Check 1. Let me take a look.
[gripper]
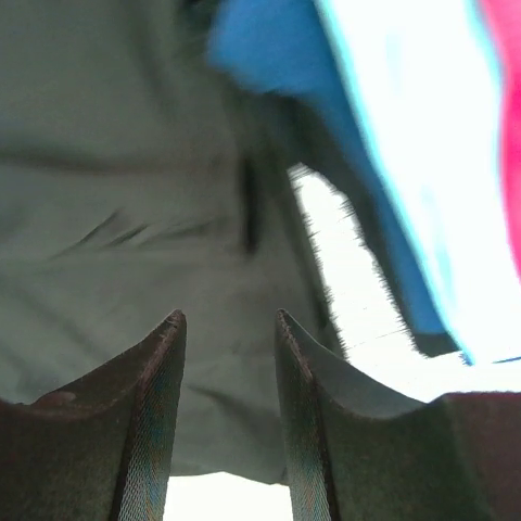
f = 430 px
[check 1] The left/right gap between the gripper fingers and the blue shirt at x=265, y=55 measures 1.1 cm to the right.
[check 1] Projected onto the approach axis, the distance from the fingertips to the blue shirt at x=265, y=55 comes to 4.6 cm.
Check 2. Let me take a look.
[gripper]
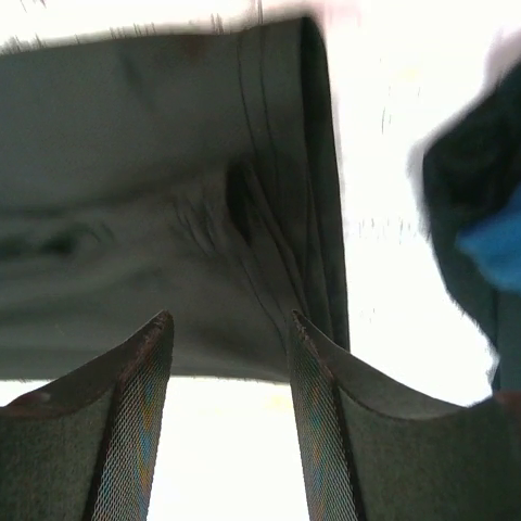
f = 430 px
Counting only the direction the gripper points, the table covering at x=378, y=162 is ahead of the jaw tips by 4.6 cm.
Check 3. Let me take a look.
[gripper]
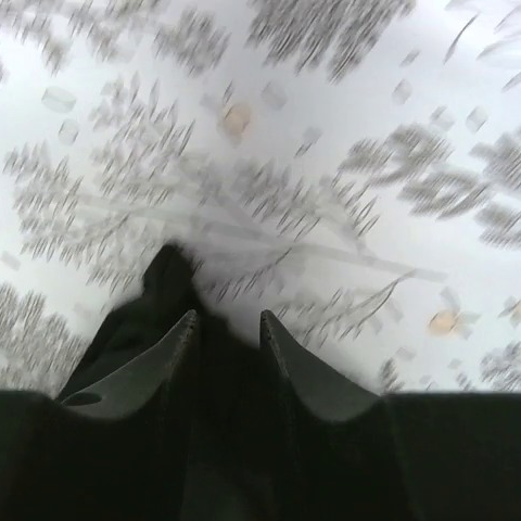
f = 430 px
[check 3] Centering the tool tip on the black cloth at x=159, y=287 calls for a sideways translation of 2.7 cm to the left.
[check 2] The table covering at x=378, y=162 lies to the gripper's right.
